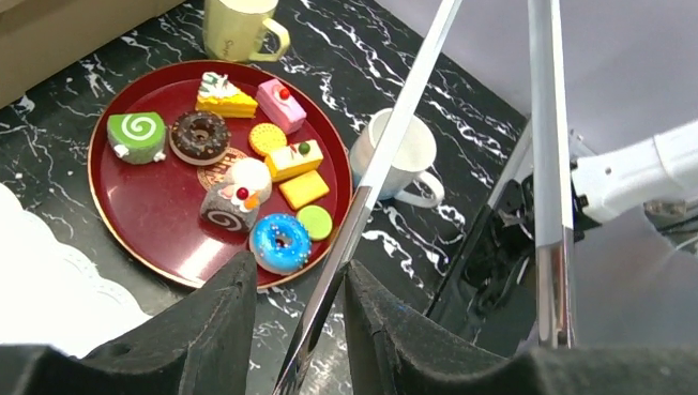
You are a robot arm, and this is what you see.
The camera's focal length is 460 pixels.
which is nearer, point <564, 365> or point <206, 149>
Answer:
point <564, 365>
Depth to point <608, 291>, please. (in cm)
Answer:
70.6 centimeters
How far off is point <605, 179> from whoever took this picture in cm?
Answer:
51.8 centimeters
Could you work out the distance between point <336, 206> and point <384, 273> in cm?
Answer:
10.2 centimeters
Work out how far point <94, 1> is from the camera's viewpoint. (in cm)
Answer:
47.5 centimeters
What distance separates point <384, 273> from the camera in cm?
Answer:
57.1 centimeters
